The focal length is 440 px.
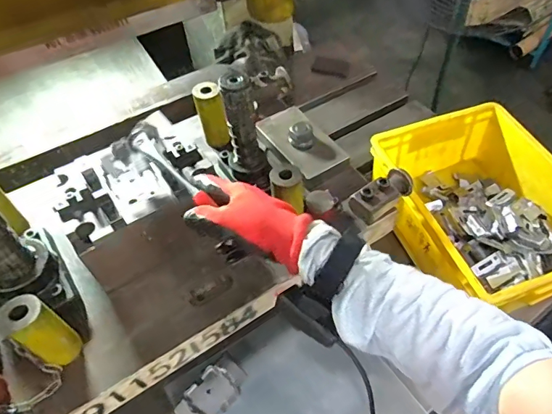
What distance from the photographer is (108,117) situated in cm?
89.8

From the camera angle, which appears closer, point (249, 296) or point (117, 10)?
point (117, 10)

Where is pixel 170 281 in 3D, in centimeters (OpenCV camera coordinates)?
(-13.1, 9.5, 57.3)

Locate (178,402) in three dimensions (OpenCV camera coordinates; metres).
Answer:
(-0.128, 0.262, 0.599)

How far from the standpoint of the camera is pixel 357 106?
1026mm

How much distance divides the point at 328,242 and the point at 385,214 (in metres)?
0.237

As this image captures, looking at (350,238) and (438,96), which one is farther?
(438,96)

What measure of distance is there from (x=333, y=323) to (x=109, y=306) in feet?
1.002

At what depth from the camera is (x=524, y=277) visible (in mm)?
588

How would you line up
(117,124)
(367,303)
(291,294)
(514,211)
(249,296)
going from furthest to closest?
(117,124) → (514,211) → (249,296) → (291,294) → (367,303)

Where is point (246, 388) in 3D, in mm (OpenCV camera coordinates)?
(-38, 246, 596)

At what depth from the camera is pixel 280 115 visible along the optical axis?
73.1 cm

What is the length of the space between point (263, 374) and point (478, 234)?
39.6 centimetres

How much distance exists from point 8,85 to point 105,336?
897 mm

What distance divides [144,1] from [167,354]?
370mm

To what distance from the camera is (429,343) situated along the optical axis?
0.355m

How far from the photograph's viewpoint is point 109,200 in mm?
530

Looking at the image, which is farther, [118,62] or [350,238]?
[118,62]

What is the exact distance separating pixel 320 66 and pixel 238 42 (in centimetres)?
24.5

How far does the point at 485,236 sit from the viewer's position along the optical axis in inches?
25.91

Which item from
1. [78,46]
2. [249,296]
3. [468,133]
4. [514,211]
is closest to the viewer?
[249,296]

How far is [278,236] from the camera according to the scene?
1.315ft

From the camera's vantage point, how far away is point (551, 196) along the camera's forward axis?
2.235 feet
